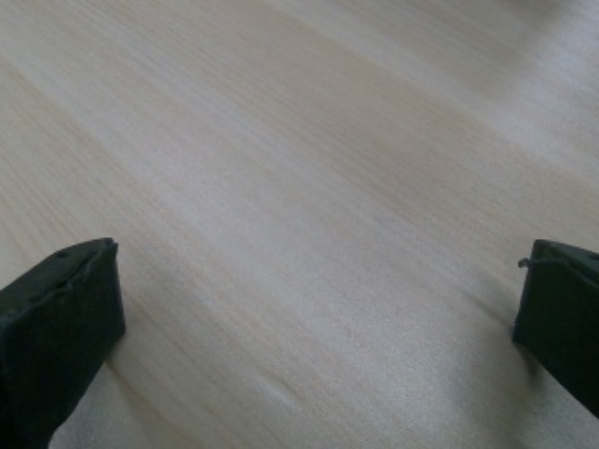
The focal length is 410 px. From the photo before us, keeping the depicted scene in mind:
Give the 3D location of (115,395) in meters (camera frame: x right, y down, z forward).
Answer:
(-0.041, 0.038, 0.089)

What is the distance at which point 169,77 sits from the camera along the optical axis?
0.132 m

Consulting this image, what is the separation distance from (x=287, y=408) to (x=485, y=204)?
7.6 cm

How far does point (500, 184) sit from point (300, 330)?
0.233 ft

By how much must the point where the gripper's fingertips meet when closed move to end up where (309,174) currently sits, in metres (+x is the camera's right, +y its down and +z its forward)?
(-0.001, -0.021, 0.004)

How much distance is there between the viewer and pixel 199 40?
0.140 meters

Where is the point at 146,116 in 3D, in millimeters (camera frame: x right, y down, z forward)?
(-47, -33, 124)

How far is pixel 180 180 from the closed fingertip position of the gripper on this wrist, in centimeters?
4.2

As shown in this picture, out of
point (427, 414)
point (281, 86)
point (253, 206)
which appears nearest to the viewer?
point (427, 414)

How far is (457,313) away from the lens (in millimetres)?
101

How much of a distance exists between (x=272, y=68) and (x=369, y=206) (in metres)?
0.059

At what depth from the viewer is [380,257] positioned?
0.107 metres

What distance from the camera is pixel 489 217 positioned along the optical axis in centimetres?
11.3

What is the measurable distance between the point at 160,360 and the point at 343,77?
4.00 inches

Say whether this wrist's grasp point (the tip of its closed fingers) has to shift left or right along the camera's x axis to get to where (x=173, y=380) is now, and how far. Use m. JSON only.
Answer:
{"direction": "left", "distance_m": 0.032}

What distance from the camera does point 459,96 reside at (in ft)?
0.435

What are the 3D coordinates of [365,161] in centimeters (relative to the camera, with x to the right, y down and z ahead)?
(1.9, -1.8, 12.0)

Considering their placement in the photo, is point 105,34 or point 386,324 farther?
point 105,34

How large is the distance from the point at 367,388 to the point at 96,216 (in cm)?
8.2

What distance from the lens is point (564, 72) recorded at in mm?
139

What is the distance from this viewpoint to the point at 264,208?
111 millimetres

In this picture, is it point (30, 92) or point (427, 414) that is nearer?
point (427, 414)

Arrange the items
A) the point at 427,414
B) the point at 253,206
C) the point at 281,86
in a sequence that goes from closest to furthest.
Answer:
the point at 427,414 → the point at 253,206 → the point at 281,86

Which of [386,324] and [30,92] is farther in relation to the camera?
[30,92]

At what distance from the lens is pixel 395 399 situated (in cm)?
9.1

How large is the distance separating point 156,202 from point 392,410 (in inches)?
3.10

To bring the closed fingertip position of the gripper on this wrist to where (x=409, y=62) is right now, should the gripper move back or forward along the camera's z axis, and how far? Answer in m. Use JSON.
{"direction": "forward", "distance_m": 0.026}
